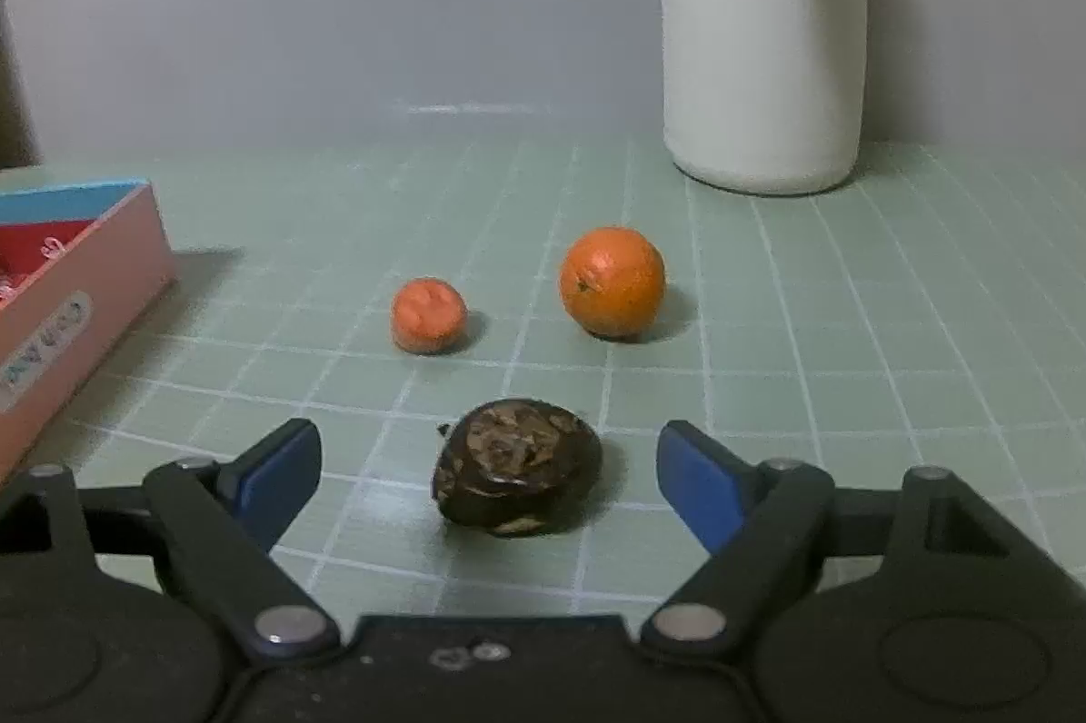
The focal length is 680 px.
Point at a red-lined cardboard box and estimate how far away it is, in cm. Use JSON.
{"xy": [46, 344], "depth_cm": 23.6}
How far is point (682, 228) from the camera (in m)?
0.350
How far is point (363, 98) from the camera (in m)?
0.552
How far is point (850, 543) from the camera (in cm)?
8.0
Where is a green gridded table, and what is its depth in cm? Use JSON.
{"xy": [919, 344], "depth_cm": 23.9}
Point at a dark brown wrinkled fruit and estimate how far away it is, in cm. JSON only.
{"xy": [516, 478], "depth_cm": 17.5}
